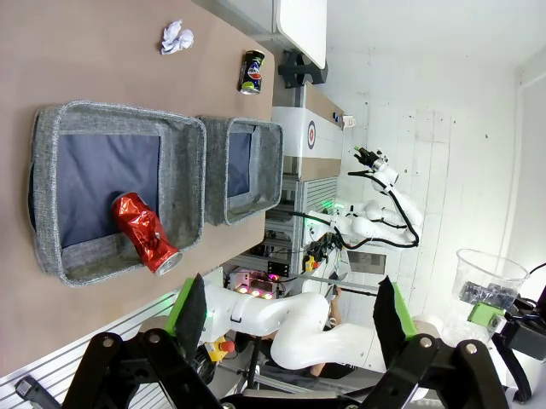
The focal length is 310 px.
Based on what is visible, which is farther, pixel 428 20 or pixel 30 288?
pixel 428 20

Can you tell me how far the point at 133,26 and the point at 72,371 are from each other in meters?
0.689

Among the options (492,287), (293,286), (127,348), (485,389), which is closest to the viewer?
(485,389)

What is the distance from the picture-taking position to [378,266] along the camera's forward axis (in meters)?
2.791

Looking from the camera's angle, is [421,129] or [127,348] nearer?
[127,348]

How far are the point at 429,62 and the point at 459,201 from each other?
1678 mm

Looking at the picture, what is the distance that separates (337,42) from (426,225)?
8.080 ft

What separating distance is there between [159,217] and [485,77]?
3.809 meters

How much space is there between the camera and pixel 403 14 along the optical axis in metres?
2.404

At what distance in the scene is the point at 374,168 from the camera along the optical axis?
191.4 cm

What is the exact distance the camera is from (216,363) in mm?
994

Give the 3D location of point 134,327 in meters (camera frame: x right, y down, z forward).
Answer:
(-0.359, 0.302, 0.684)

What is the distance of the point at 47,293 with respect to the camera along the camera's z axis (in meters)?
0.337

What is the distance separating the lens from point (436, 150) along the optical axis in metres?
3.230

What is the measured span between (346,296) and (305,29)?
324.7cm

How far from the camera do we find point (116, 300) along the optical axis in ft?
1.526

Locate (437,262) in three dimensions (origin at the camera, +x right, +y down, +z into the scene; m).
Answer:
(1.956, 0.658, 3.390)

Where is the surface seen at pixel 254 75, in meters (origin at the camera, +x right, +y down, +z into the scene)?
(-0.055, -0.330, 0.721)

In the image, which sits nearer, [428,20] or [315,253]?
[315,253]

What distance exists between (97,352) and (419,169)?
3725 mm

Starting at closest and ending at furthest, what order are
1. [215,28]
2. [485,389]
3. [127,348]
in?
[485,389] < [127,348] < [215,28]

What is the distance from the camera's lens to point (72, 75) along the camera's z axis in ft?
1.091

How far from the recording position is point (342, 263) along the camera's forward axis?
290.3 cm
